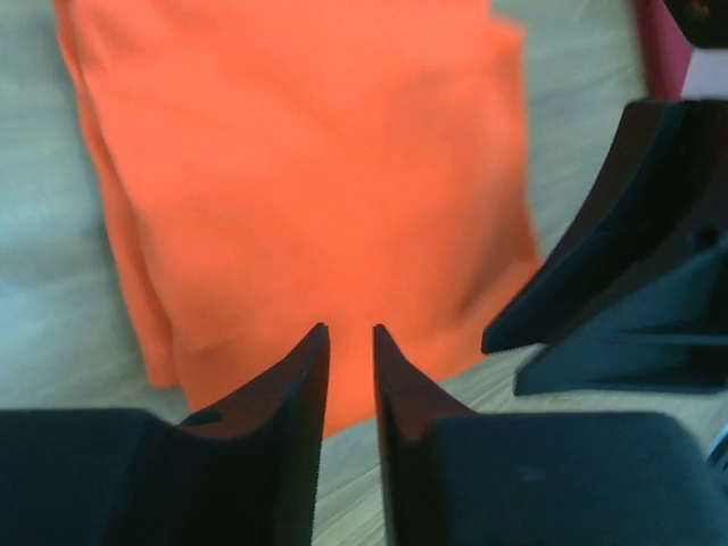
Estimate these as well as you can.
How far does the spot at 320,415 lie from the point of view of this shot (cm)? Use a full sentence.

The distance between the camera and the spot at 320,415 comes out to 12 centimeters.

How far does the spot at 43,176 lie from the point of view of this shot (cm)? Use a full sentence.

The distance between the camera and the spot at 43,176 comes out to 16 centimeters.

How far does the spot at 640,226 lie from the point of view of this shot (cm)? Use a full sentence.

The distance between the camera and the spot at 640,226 comes out to 18 centimeters.

